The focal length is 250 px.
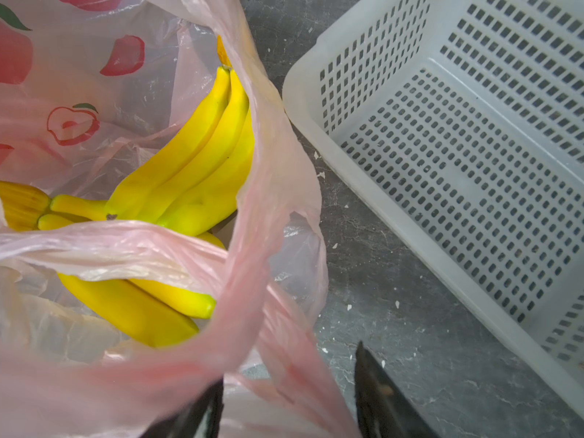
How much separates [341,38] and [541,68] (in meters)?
0.214

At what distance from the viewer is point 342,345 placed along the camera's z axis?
0.250 meters

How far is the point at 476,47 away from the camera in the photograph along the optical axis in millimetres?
275

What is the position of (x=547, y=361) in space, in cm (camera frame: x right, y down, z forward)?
(15.9, 8.3, 15.2)

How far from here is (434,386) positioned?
0.240 m

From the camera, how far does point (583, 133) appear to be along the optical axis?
256mm

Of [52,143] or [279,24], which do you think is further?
[279,24]

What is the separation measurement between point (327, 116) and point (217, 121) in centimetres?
11.2

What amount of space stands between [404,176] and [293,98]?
0.532ft

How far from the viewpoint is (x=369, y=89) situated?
0.278m

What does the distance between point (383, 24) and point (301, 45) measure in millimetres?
136

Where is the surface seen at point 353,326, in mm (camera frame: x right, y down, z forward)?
(64, 104, 254)

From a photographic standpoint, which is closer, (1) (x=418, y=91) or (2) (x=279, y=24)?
(1) (x=418, y=91)

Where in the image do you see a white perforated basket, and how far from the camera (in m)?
(486, 170), 0.287 m

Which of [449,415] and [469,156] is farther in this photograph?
[469,156]

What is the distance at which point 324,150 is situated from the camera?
18.7 centimetres

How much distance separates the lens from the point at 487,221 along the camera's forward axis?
0.271m

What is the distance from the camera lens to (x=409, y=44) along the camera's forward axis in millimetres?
278
